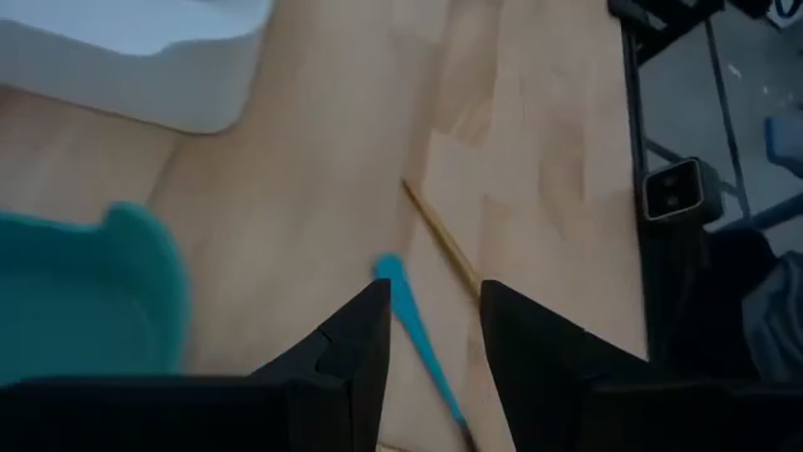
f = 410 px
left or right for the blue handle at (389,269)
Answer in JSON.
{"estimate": "left"}
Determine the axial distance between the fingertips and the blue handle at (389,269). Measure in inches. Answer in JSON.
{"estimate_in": 4.5}
